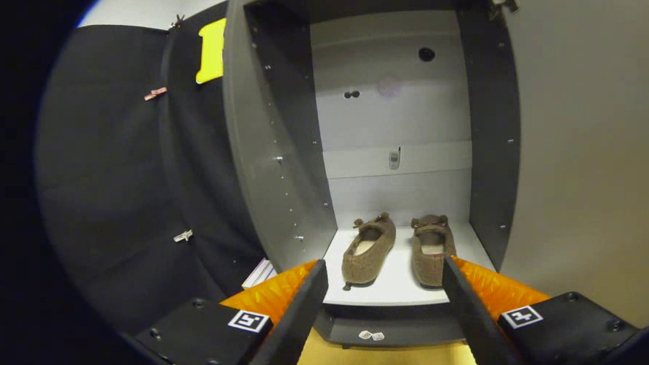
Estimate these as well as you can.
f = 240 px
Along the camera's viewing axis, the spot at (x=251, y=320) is 81 millimetres out.
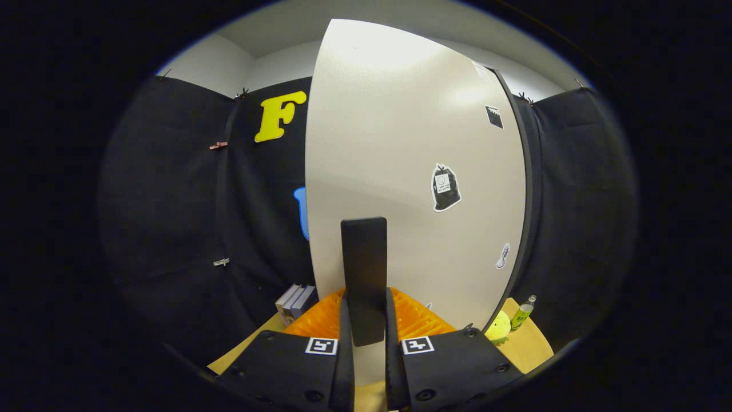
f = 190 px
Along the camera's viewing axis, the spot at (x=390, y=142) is 133 millimetres out.
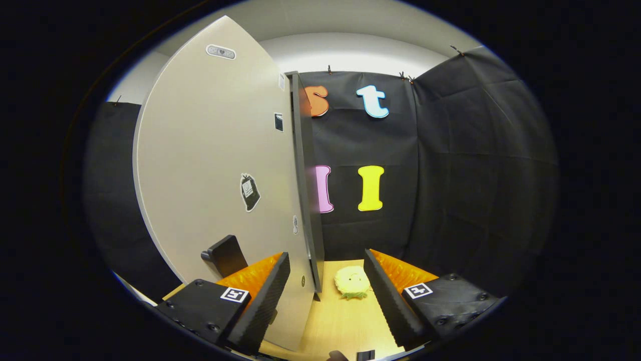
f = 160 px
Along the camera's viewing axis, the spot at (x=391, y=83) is 769 millimetres out.
